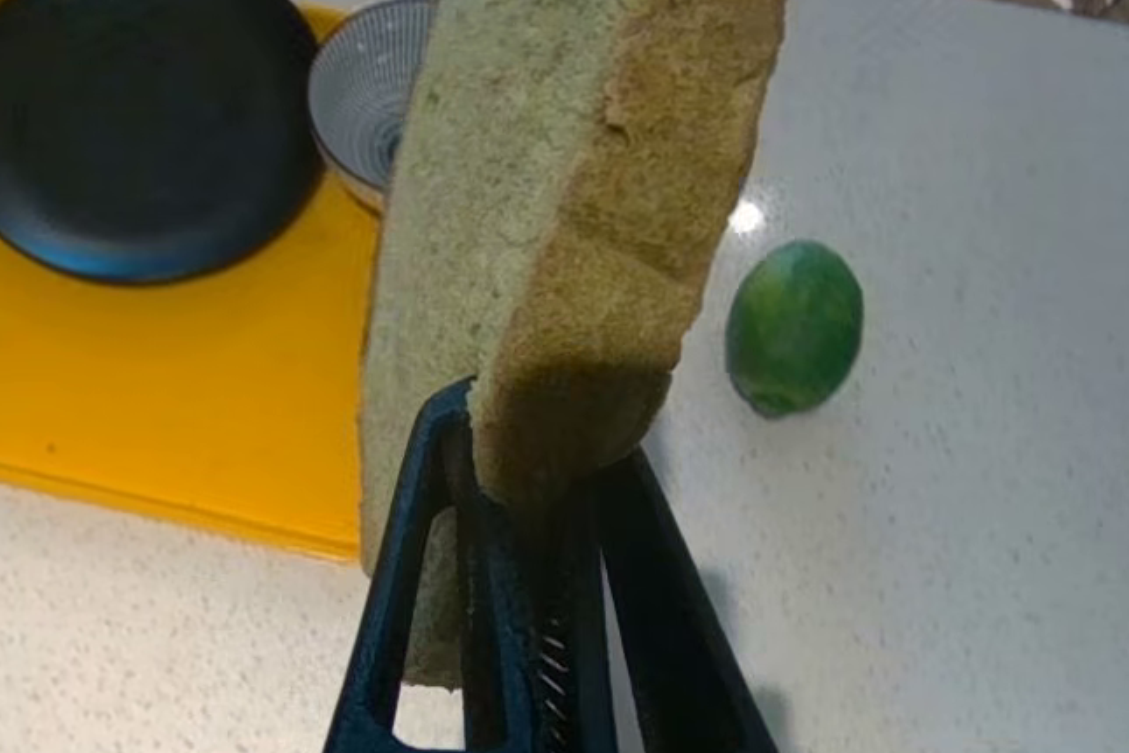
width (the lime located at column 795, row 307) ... 76 mm
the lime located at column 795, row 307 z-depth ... 533 mm
